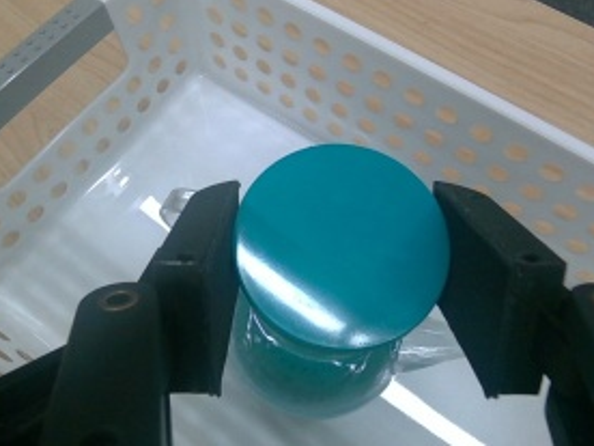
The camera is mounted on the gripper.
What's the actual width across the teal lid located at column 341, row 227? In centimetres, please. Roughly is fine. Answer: 4 cm
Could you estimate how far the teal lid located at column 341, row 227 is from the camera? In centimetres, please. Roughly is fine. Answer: 8 cm
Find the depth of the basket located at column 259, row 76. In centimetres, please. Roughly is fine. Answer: 23 cm
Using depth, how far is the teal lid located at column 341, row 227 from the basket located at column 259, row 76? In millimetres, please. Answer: 158 mm
